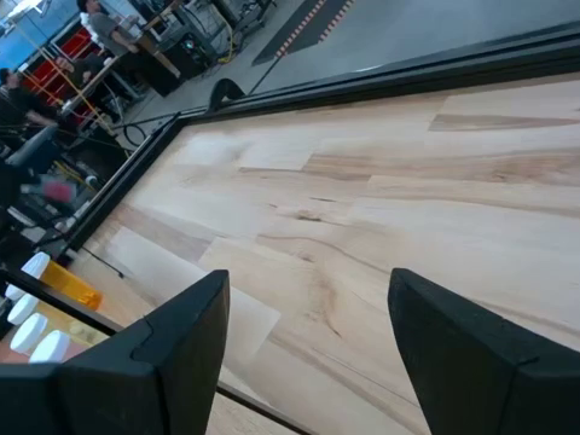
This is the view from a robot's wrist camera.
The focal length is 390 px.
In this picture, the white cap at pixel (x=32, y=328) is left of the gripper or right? Left.
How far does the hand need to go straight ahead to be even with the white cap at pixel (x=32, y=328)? 12.1 centimetres.
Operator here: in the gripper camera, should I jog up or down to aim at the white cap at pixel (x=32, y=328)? Down.
